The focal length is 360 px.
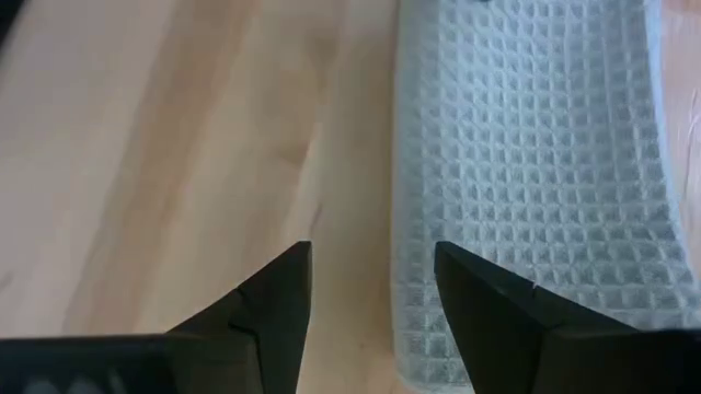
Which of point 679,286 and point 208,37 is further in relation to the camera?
point 208,37

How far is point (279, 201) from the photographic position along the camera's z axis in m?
0.149

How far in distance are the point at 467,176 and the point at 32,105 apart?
18.5 cm

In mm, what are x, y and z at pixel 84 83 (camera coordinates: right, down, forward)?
(-115, -49, 154)

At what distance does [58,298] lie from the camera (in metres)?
0.137

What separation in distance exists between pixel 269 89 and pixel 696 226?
19.9 cm

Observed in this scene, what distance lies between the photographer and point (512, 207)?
14.1 centimetres

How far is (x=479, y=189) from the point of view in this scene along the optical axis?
140mm

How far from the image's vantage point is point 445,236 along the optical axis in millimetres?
133

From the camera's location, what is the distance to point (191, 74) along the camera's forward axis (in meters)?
0.158

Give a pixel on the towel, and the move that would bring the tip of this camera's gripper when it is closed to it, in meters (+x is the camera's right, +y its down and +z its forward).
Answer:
(526,164), offset (0.063, -0.031, 0.037)

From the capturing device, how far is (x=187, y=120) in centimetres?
15.4

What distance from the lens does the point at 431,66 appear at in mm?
147

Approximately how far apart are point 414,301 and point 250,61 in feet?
0.408

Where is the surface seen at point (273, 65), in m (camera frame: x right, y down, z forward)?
(-0.034, -0.059, 0.161)

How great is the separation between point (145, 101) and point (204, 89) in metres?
0.026

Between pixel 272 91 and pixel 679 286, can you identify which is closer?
pixel 679 286
